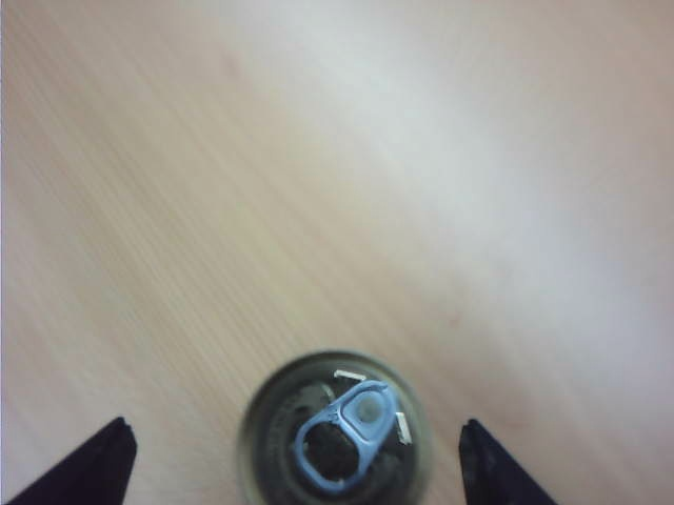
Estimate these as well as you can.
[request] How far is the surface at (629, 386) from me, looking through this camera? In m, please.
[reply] 0.211 m
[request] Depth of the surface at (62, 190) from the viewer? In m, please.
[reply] 0.227 m
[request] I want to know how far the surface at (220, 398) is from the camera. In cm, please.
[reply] 20.7 cm
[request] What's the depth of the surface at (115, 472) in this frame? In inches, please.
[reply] 3.5 in
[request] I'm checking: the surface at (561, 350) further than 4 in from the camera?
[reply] yep
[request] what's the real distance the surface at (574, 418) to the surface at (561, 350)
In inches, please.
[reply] 1.1 in
